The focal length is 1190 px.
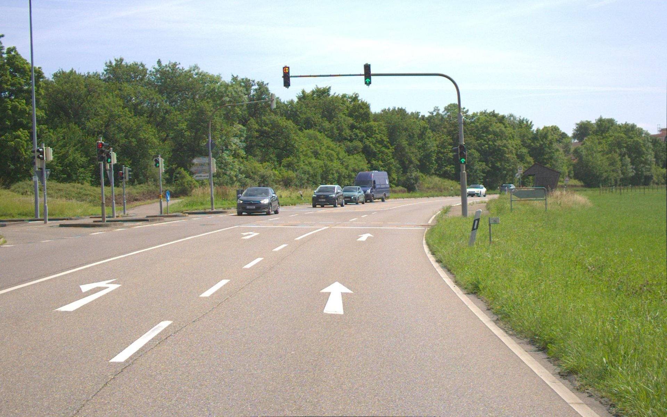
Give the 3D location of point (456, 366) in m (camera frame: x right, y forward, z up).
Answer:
(1.09, 10.31, -1.40)

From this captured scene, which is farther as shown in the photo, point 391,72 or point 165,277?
point 391,72

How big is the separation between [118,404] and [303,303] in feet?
24.2

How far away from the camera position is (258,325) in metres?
13.2

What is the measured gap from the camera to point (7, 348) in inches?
438

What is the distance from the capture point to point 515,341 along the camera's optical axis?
1215cm

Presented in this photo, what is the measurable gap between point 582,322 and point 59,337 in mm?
5157

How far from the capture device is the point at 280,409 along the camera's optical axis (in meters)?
8.28

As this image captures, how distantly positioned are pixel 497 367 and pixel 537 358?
0.68 meters

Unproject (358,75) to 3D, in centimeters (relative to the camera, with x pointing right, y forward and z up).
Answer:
(111, 4883, 526)

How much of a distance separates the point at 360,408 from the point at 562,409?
143 cm

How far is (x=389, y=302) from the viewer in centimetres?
1616

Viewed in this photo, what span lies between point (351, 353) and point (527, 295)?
11.5ft

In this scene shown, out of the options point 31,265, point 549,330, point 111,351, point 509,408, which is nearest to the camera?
point 509,408

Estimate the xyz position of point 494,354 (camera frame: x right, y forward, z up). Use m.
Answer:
(1.52, 11.08, -1.39)

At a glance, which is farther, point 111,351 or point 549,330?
point 549,330

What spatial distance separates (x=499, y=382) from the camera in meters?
9.63

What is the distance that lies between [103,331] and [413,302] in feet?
16.8

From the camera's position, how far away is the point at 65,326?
42.4 feet

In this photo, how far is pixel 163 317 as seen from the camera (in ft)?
45.3

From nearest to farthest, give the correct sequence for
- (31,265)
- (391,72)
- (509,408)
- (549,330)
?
(509,408) → (549,330) → (31,265) → (391,72)

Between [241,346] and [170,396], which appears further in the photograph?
[241,346]

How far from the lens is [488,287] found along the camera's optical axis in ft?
56.4
